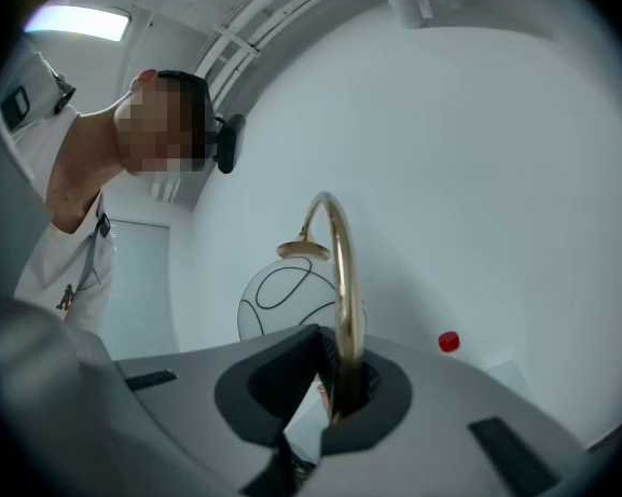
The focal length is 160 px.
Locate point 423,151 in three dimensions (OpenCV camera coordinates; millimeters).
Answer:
(311, -271, 355)

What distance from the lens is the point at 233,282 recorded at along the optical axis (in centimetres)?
91.1

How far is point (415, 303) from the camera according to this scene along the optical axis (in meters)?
0.35

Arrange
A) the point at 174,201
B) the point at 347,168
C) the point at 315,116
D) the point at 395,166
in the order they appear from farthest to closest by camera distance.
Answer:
1. the point at 174,201
2. the point at 315,116
3. the point at 347,168
4. the point at 395,166

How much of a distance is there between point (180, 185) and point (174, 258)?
3.398 feet

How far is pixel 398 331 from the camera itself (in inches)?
14.64

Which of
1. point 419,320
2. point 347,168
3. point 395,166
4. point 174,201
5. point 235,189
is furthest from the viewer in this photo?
point 174,201

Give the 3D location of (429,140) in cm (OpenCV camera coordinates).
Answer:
(33.1, -30.4, 34.1)

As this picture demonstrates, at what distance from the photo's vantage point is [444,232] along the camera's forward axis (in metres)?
0.32

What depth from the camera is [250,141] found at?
0.97 m

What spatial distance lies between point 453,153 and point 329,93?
2.047 feet

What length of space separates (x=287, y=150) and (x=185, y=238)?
169.9 centimetres

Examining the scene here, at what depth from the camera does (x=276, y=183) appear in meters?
0.73

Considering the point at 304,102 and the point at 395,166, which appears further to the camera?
the point at 304,102

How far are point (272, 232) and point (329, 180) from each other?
0.34 m

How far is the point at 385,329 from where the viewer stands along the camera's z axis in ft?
1.30

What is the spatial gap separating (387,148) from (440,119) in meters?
0.19

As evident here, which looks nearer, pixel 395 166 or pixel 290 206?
pixel 395 166

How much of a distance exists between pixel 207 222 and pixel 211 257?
366mm

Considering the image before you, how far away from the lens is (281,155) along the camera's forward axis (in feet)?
2.40

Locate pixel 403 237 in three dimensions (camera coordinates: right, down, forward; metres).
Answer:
(0.241, -0.027, 0.386)

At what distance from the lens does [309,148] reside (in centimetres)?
62.0

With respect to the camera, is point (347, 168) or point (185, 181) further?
point (185, 181)
